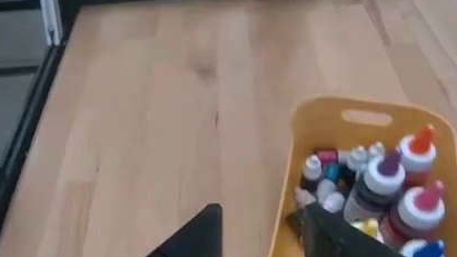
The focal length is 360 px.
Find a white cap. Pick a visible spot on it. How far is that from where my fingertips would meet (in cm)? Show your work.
Where the fingertips would meet: at (261, 232), depth ≈ 10.9 cm
White cap: at (421, 207), depth ≈ 25.2 cm
Ahead = object depth - fingertip depth = 25.2 - 10.9 = 14.3 cm
Right of the fingertips ≈ 12.6 cm
Down from the fingertips ≈ 0.7 cm
Distance = √(ahead² + right² + down²) = √(14.3² + 12.6² + 0.7²) = 19.1 cm
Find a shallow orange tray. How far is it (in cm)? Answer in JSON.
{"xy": [338, 122], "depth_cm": 36.5}
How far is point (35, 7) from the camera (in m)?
0.629
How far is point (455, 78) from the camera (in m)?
0.465
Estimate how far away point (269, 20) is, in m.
0.565
